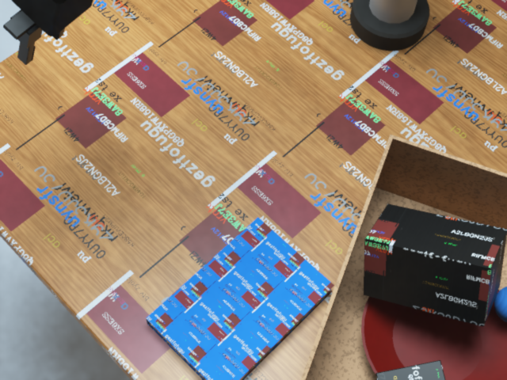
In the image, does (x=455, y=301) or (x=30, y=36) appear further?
(x=455, y=301)

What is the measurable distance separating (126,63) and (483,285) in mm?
560

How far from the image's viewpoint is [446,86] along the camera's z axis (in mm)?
1102

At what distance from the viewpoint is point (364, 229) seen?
993mm

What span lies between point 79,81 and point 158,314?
14.02 inches

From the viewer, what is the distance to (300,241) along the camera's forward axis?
98.7 centimetres

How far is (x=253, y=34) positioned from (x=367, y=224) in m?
0.325

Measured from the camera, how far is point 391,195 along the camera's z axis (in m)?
1.017

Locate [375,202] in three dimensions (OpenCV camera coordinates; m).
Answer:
(0.152, 0.015, 1.012)

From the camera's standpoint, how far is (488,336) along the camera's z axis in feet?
3.040

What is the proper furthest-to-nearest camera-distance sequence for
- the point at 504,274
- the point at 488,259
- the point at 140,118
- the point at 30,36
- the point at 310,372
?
the point at 140,118 → the point at 504,274 → the point at 310,372 → the point at 488,259 → the point at 30,36

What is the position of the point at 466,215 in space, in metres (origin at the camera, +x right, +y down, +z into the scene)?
(0.262, 0.032, 0.998)

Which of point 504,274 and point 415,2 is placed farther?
point 415,2

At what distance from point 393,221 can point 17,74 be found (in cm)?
54.3

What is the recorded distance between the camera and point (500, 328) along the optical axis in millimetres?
924

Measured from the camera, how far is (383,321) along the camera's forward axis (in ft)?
3.046

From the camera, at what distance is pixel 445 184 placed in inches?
37.71

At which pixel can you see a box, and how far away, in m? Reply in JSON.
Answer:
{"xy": [434, 263], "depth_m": 0.838}
